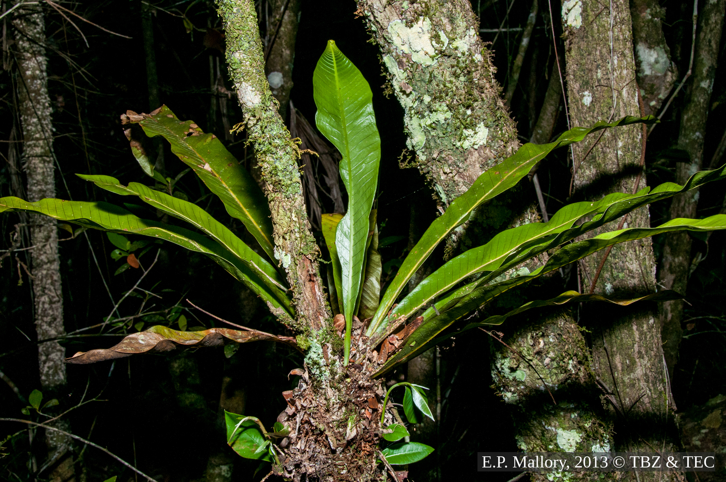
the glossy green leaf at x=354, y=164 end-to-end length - 50.2 cm
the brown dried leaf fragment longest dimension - 31.8 cm
